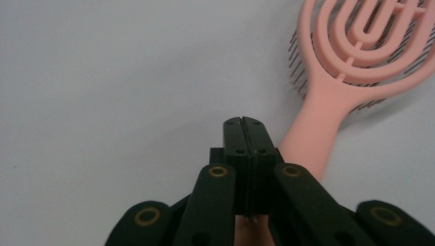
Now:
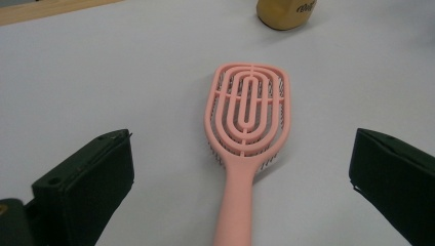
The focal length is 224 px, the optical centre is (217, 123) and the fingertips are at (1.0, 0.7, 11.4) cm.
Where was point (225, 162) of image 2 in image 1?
[310, 80]
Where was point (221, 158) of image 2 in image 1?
[305, 77]
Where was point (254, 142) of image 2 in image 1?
[368, 68]
